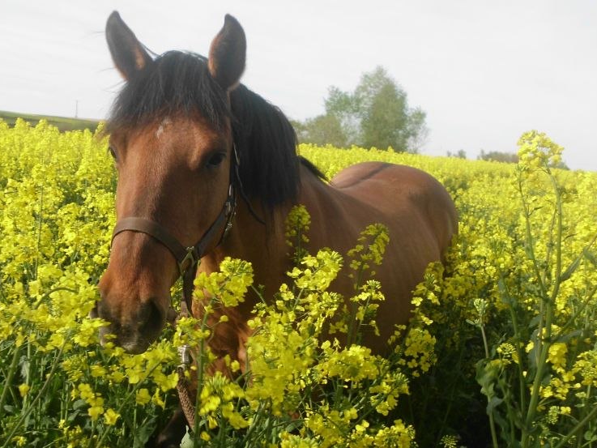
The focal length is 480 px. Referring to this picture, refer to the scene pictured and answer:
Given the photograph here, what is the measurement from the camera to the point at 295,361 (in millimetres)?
1061

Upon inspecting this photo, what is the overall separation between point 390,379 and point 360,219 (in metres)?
1.86

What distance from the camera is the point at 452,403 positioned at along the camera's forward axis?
3.15 metres

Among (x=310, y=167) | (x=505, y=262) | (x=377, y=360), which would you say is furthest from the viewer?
(x=310, y=167)

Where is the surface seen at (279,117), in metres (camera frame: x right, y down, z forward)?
(-0.11, -0.57, 2.56)

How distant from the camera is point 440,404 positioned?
342cm

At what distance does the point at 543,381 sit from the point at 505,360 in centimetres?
22

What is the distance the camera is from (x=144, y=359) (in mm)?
1098

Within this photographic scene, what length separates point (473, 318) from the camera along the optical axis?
135 inches

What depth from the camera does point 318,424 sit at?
1.24 m

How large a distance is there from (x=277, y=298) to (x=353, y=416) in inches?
36.4

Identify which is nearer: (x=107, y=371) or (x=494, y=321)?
(x=107, y=371)

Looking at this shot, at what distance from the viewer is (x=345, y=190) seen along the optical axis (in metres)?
4.13

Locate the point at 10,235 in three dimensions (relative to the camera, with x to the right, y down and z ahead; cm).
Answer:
(-138, 5, 220)

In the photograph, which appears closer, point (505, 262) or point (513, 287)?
point (505, 262)

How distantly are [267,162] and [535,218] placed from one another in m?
3.79

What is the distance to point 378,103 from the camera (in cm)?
5192

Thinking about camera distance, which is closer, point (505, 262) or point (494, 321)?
point (505, 262)

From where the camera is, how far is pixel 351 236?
298 centimetres

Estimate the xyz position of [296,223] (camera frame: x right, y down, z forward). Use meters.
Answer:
(-0.01, 0.00, 2.34)

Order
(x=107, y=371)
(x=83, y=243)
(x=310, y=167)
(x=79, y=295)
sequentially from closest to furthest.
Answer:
1. (x=79, y=295)
2. (x=107, y=371)
3. (x=83, y=243)
4. (x=310, y=167)

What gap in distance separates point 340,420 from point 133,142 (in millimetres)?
1320

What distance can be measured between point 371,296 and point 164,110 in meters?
1.11
